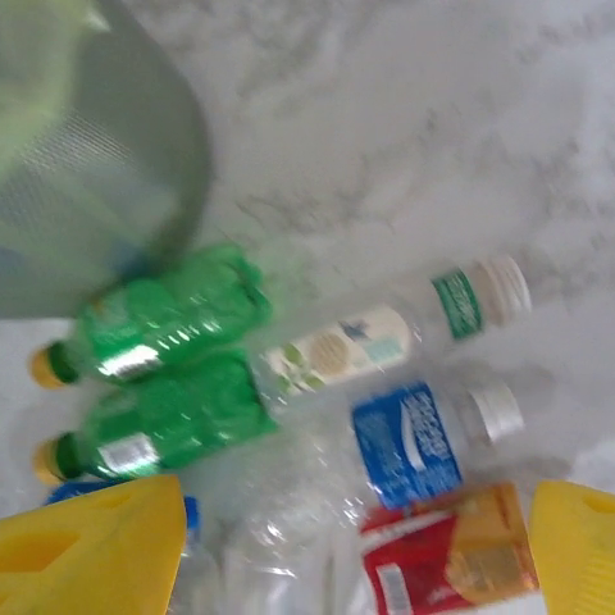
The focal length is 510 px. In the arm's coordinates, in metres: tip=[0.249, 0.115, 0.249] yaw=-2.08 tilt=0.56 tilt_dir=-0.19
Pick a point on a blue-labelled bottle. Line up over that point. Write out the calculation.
Blue-labelled bottle: pixel (413, 442)
Where the gripper would land: (423, 411)
Error right in the picture ≈ -0.005 m
Error up in the picture ≈ -0.015 m
Picture right, in the arm's axes = (cos(yaw), sin(yaw)) = (cos(-2.08), sin(-2.08)) = (-0.487, -0.873)
Picture up, in the arm's axes = (-sin(yaw), cos(yaw)) = (0.873, -0.487)
Move = error right × picture right + error up × picture up = -0.005 × (-0.487, -0.873) + (-0.015) × (0.873, -0.487) = (-0.011, 0.012) m
New position = tip + move = (0.249, 0.115) + (-0.011, 0.012) = (0.238, 0.127) m
Distance to move = √((-0.011)² + 0.012²) = 0.016 m
Lined up before the move (within 0.02 m)? 0.016 < 0.02, so yes
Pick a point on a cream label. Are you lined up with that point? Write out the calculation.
Cream label: pixel (374, 336)
Where the gripper would land: (423, 411)
Error right in the picture ≈ -0.026 m
Error up in the picture ≈ 0.040 m
Picture right, in the arm's axes = (cos(yaw), sin(yaw)) = (cos(-2.08), sin(-2.08)) = (-0.487, -0.873)
Picture up, in the arm's axes = (-sin(yaw), cos(yaw)) = (0.873, -0.487)
Move = error right × picture right + error up × picture up = -0.026 × (-0.487, -0.873) + 0.040 × (0.873, -0.487) = (0.048, 0.003) m
New position = tip + move = (0.249, 0.115) + (0.048, 0.003) = (0.297, 0.118) m
Distance to move = √(0.048² + 0.003²) = 0.048 m
Lined up (within 0.02 m)? 0.048 ≥ 0.02, so no
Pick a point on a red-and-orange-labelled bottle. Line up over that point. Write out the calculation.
Red-and-orange-labelled bottle: pixel (451, 564)
Where the gripper would land: (423, 411)
Error right in the picture ≈ 0.013 m
Error up in the picture ≈ -0.080 m
Picture right, in the arm's axes = (cos(yaw), sin(yaw)) = (cos(-2.08), sin(-2.08)) = (-0.487, -0.873)
Picture up, in the arm's axes = (-sin(yaw), cos(yaw)) = (0.873, -0.487)
Move = error right × picture right + error up × picture up = 0.013 × (-0.487, -0.873) + (-0.080) × (0.873, -0.487) = (-0.076, 0.028) m
New position = tip + move = (0.249, 0.115) + (-0.076, 0.028) = (0.173, 0.143) m
Distance to move = √((-0.076)² + 0.028²) = 0.081 m
Lined up before the move (within 0.02 m)? 0.081 ≥ 0.02, so no
